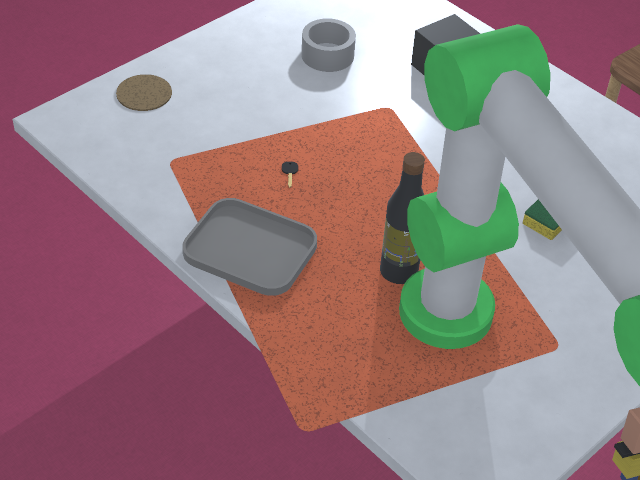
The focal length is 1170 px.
The breadth of the roll of tape is about 0.09m.
Taking depth into account, the tray @ (250, 246) and the coaster @ (144, 92) are 0.42m apart.
Measured in 3D, the distance from the bottle @ (397, 229) to the roll of tape @ (328, 54) is 0.53m.
